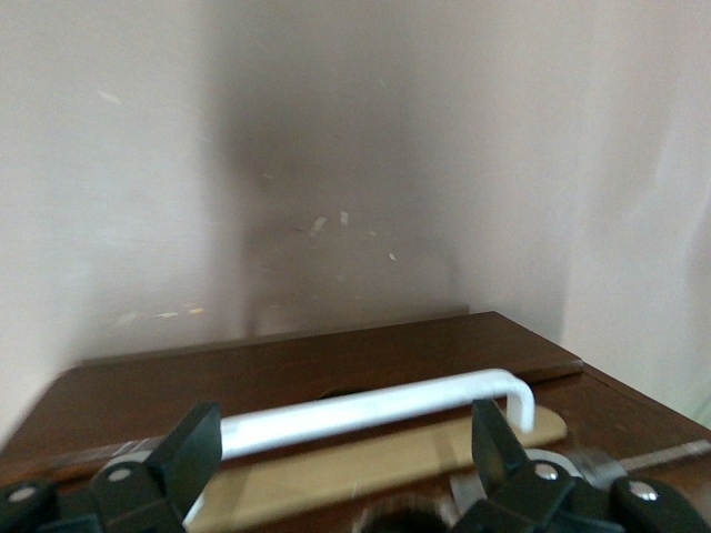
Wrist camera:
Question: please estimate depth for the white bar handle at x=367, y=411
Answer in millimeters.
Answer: Roughly 197 mm.

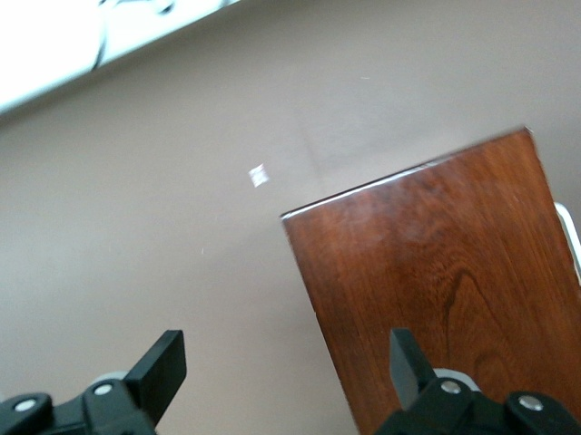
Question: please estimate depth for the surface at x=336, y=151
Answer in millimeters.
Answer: Roughly 560 mm.

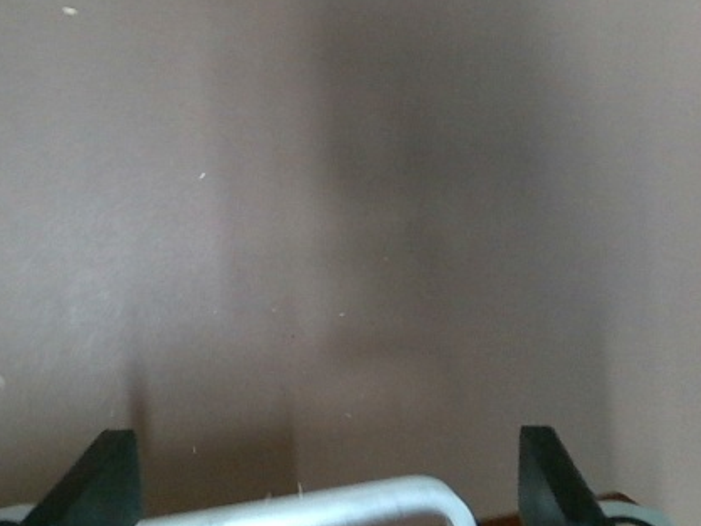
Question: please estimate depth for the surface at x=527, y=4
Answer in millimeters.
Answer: Roughly 362 mm.

